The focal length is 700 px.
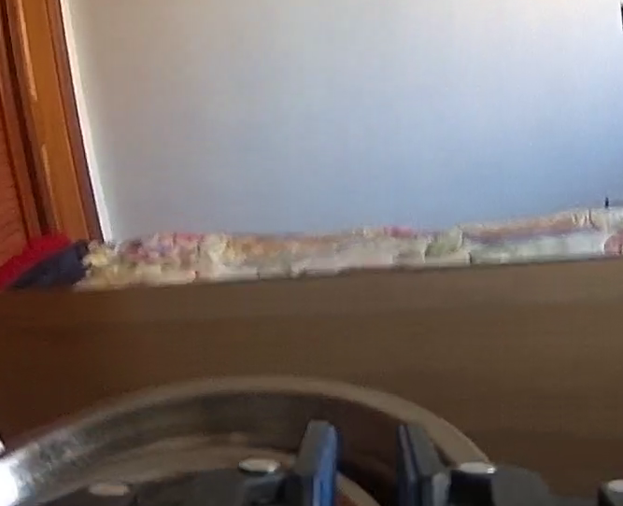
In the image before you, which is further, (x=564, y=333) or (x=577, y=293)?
(x=577, y=293)

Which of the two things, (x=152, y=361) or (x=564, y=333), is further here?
(x=152, y=361)

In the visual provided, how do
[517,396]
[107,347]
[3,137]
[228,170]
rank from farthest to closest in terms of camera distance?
[228,170]
[3,137]
[107,347]
[517,396]

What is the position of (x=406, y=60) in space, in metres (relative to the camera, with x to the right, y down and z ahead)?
(0.281, -0.585, 2.023)

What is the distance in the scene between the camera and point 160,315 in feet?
1.53

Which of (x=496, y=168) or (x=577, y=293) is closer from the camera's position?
(x=577, y=293)

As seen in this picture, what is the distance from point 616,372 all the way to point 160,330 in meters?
0.28

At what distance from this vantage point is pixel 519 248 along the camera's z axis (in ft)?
4.09

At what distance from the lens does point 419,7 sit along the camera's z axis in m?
1.96

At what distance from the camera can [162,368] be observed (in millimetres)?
383

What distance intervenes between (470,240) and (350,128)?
896mm

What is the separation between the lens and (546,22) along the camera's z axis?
1.86 metres

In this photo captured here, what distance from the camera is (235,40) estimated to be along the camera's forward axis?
216.1 cm

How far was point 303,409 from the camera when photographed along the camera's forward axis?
0.592 ft

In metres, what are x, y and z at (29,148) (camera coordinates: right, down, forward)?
(-0.602, -0.222, 1.373)

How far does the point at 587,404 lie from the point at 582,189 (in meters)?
1.86

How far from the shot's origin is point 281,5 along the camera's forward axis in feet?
6.82

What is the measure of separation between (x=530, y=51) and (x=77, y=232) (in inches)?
64.31

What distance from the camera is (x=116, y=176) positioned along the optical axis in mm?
2448

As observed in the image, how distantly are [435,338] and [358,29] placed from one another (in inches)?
72.05

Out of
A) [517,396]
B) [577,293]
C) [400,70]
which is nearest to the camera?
[517,396]

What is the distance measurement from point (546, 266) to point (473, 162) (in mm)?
1684

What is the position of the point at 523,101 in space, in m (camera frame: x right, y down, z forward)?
(0.625, -0.457, 1.958)
